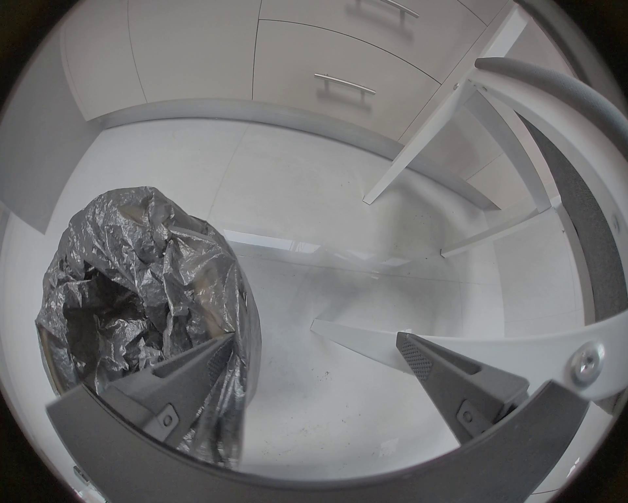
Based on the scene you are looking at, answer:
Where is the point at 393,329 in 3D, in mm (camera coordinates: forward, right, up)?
(379, 201, -194)

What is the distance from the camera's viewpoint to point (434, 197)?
23.33 inches

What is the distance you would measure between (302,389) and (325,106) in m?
0.690

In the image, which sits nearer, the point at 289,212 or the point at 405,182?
the point at 289,212

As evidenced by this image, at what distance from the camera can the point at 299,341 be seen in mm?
322

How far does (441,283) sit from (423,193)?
1.155 ft

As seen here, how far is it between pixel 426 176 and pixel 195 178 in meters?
0.856

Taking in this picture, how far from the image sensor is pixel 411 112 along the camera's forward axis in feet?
1.136

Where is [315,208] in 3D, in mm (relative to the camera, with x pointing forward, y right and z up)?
(426, 5, 111)

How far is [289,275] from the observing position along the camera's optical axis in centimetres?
35.9

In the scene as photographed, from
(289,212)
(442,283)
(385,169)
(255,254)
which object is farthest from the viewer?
(385,169)

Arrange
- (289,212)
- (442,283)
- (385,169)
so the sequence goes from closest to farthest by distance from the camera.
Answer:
1. (289,212)
2. (442,283)
3. (385,169)

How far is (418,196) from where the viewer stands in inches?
22.01

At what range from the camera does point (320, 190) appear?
447 mm

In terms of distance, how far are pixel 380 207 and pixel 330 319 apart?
35.2 cm

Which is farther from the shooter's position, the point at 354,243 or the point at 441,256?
the point at 441,256

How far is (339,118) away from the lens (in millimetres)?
408

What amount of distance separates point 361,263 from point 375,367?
257 mm

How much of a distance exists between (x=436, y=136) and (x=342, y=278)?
0.525 m

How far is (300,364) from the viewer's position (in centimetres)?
30.7

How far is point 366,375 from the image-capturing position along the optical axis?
32.9 centimetres

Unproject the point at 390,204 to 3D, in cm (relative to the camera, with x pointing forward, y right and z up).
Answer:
(50.2, 24.6, 15.0)
